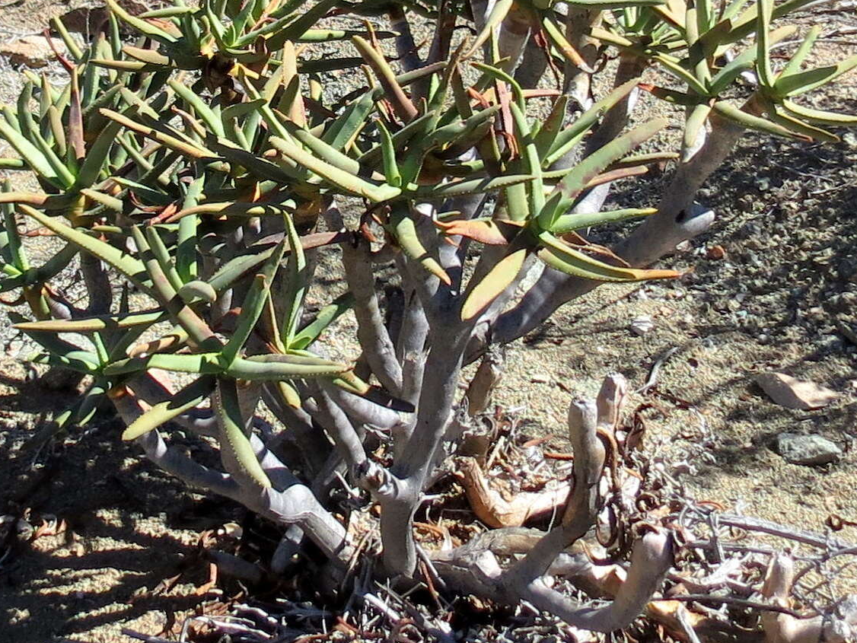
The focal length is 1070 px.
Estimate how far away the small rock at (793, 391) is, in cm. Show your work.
Endpoints: (755, 378), (838, 400)
Actual span ≈ 21.6 cm
Span in pixels = sqrt((838 - 755)^2 + (400 - 378)^2) = 86 px
Distance from the camera = focal length * actual span / span in pixels = 1070 * 21.6 / 86 = 268.7 cm
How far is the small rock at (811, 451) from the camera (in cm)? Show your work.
Endpoints: (773, 448), (842, 452)
Actual span ≈ 16.3 cm
Span in pixels = sqrt((842 - 773)^2 + (452 - 448)^2) = 69 px
Distance from the camera = focal length * actual span / span in pixels = 1070 * 16.3 / 69 = 252.8 cm
